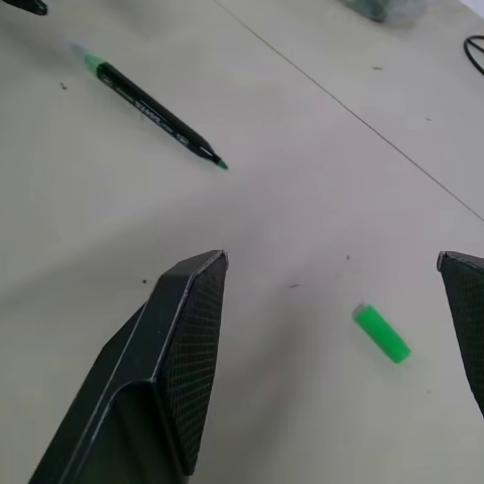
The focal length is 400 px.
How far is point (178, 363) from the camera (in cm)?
6.4
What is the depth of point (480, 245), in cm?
30.7
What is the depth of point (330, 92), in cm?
35.9
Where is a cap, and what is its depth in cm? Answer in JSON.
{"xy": [381, 334], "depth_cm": 21.9}
